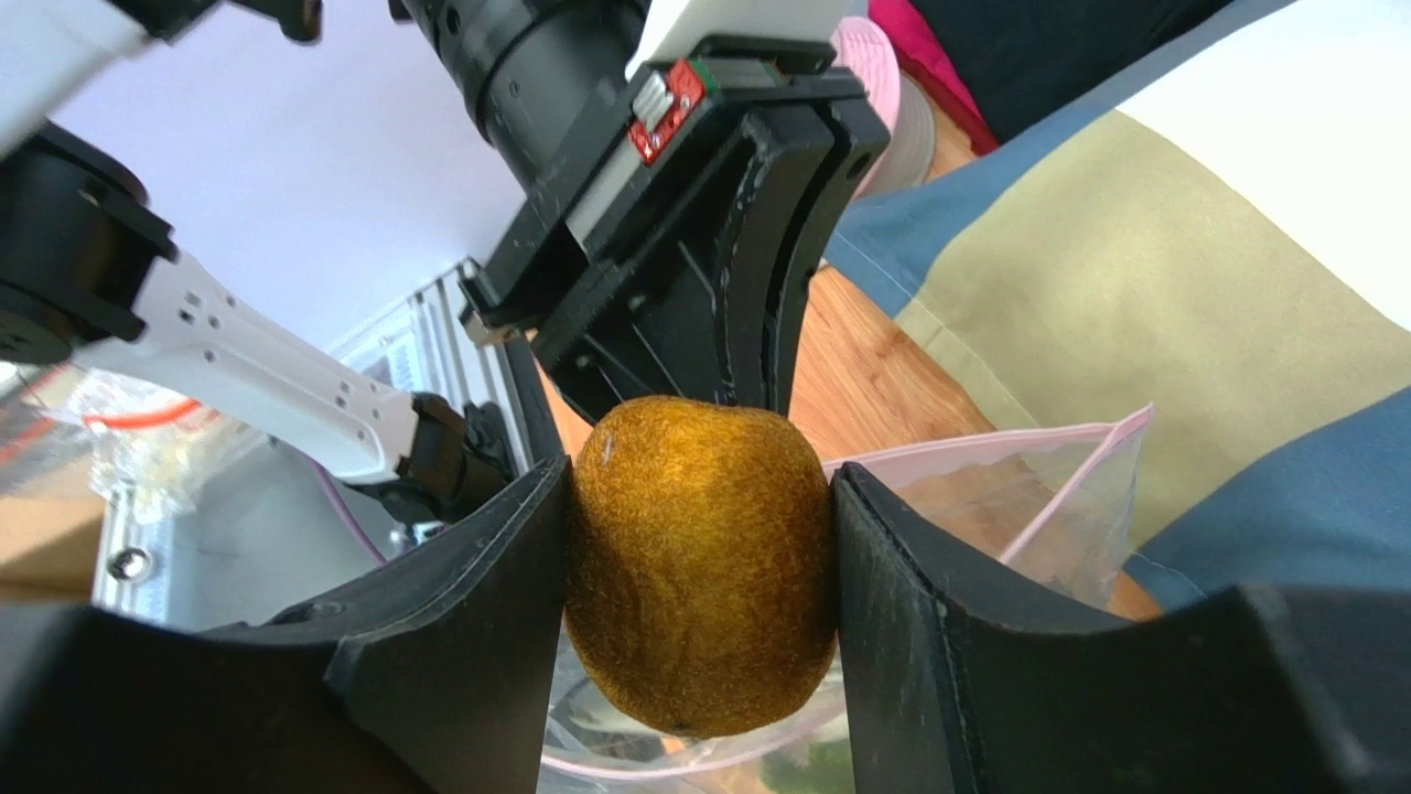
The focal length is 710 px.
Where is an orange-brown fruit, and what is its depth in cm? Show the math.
Position in the image: (706, 580)
Edge pixels: (695, 739), (711, 404)
Size in pixels = √((711 − 695)² + (739 − 404)²) = 335 px
Physical size ≈ 5.9 cm
Depth = focal length × physical size / size in pixels = 710 × 5.9 / 335 = 12.5 cm
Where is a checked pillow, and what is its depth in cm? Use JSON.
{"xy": [1159, 249], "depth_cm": 33.4}
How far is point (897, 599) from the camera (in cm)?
9.1
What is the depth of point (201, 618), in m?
0.75
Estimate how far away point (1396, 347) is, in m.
0.28
